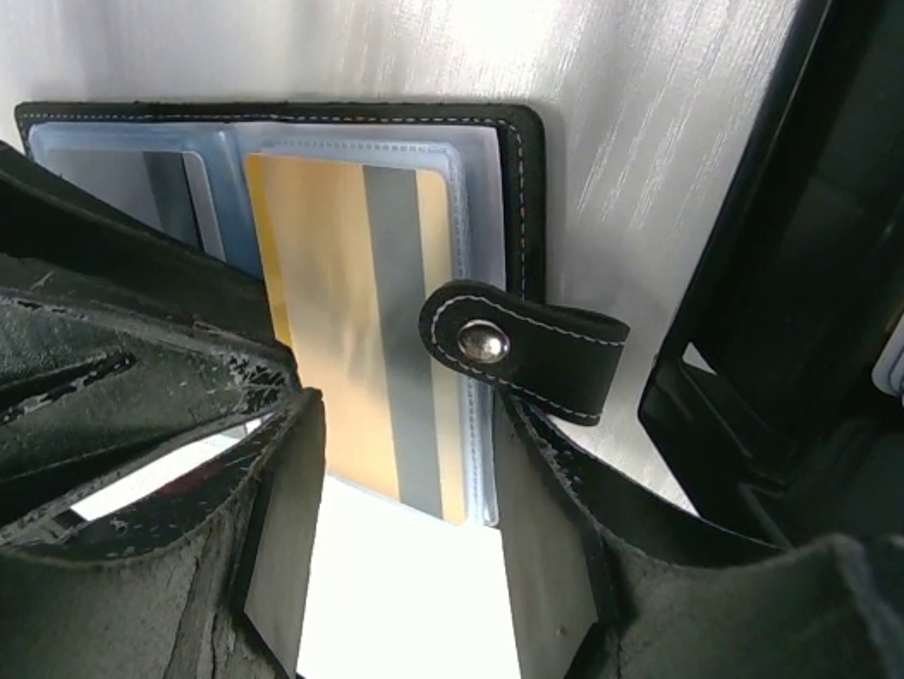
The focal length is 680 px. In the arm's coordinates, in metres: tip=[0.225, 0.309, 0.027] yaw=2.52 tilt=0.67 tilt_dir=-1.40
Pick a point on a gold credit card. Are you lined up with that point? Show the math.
Gold credit card: at (354, 243)
Spot straight below the gripper: (421, 389)
Offset right in the image ~ -0.016 m
Offset up in the image ~ 0.033 m
Image right, in the arm's axes = (cos(yaw), sin(yaw)) = (cos(2.52), sin(2.52)) = (-0.813, 0.582)
Image up, in the arm's axes = (-sin(yaw), cos(yaw)) = (-0.582, -0.813)
Move = offset right * image right + offset up * image up = -0.016 * (-0.813, 0.582) + 0.033 * (-0.582, -0.813) = (-0.006, -0.036) m
Goal = tip + move = (0.225, 0.309) + (-0.006, -0.036) = (0.219, 0.273) m
Distance to move = sqrt((-0.006)**2 + (-0.036)**2) = 0.036 m
Lined up (within 0.02 m)? 0.036 >= 0.02, so no
